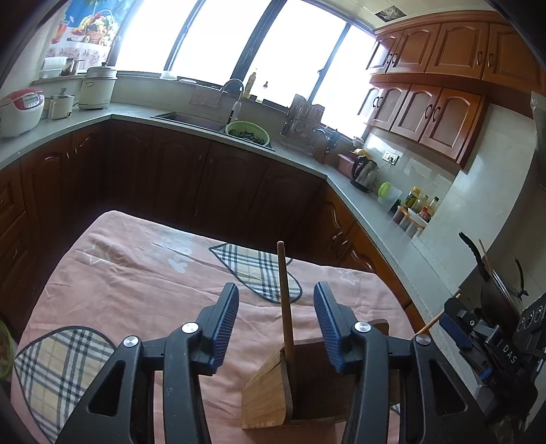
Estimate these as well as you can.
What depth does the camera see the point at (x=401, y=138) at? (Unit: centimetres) 135.1 cm
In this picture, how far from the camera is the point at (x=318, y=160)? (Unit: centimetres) 158.5 cm
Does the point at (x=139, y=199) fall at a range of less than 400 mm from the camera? no
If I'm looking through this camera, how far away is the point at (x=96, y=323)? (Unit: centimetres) 17.6 cm
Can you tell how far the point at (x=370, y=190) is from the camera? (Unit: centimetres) 142.3 cm
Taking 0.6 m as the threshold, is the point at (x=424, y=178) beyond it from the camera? yes
